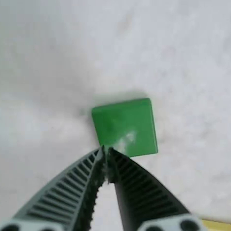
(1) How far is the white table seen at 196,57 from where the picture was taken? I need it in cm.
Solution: 12.4 cm.
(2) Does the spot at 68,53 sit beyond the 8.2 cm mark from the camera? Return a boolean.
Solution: True
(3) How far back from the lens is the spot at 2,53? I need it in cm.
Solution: 12.4 cm.
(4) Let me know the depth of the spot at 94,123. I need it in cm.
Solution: 13.5 cm.
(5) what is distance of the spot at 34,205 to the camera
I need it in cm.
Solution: 8.3 cm.
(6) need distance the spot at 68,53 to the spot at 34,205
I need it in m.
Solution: 0.080 m.
